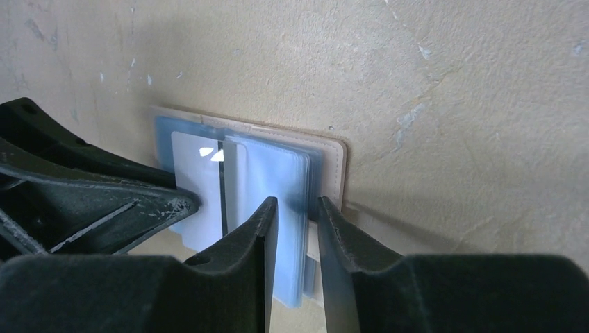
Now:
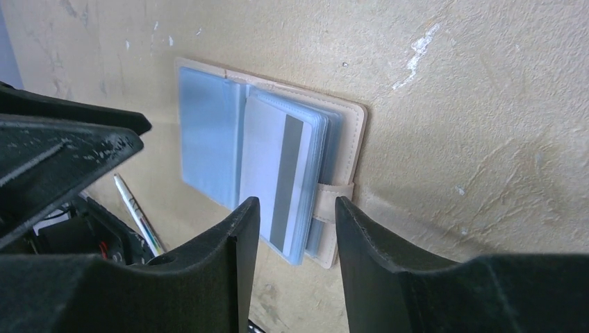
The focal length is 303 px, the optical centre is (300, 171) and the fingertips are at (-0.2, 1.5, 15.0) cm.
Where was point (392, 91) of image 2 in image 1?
[378, 160]
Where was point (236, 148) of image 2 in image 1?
[219, 196]
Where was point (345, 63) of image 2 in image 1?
[331, 127]
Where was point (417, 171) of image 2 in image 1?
[402, 236]
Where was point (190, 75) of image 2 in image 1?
[168, 123]
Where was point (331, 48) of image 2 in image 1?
[317, 111]
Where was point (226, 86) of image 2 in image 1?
[203, 131]
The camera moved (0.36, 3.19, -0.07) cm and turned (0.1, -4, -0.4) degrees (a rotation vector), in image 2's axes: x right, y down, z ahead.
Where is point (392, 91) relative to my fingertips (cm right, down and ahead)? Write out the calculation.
Match in image 1: (378, 160)
Lens distortion: small
With the camera's turn undone = (378, 160) rotated by (-0.1, 4, 0.4) degrees = (401, 161)
Parallax in y = 161 - 91 = 70 px
Pixels from centre = 161 - 171 = -10 px
Depth = (focal length * move down - pixels from centre * move ahead) / parallax = (303 * 3.19 - (-10) * (-0.07)) / 70 = (966.57 - 0.7) / 70 = 965.87 / 70 = 13.8 cm
Right of the camera = (x - centre x) * depth / focal length = (392 - 300) * 13.8 / 303 = 4.2 cm
Down from the camera = (y - centre y) * depth / focal length = (91 - 171) * 13.8 / 303 = -3.6 cm
From the fingertips = (right, down, depth) - fingertips = (4.2, -3.6, 13.8) - (-0.2, 1.5, 15.0) = (4.4, -5.1, -1.2) cm
Would closing now pinch that exact spot? no
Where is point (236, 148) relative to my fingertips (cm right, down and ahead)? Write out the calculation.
Match in image 1: (219, 196)
Lens distortion: small
With the camera's turn undone = (219, 196) rotated by (-0.1, 4, 0.4) degrees = (241, 196)
Parallax in y = 196 - 148 = 48 px
Pixels from centre = 196 - 171 = 25 px
Depth = (focal length * move down - pixels from centre * move ahead) / parallax = (303 * 3.19 - 25 * (-0.07)) / 48 = (966.57 - (-1.75)) / 48 = 968.32 / 48 = 20.2 cm
Right of the camera = (x - centre x) * depth / focal length = (236 - 300) * 20.2 / 303 = -4.3 cm
Down from the camera = (y - centre y) * depth / focal length = (148 - 171) * 20.2 / 303 = -1.5 cm
From the fingertips = (right, down, depth) - fingertips = (-4.3, -1.5, 20.2) - (-0.2, 1.5, 15.0) = (-4.1, -3.0, 5.2) cm
Would closing now pinch that exact spot? no
